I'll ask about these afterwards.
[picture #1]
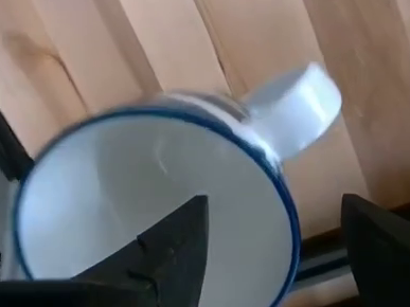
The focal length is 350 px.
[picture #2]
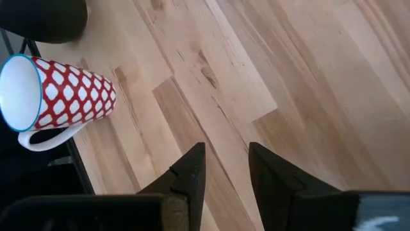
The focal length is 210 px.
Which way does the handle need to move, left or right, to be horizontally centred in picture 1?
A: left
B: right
A
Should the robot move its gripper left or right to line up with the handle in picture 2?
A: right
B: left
B
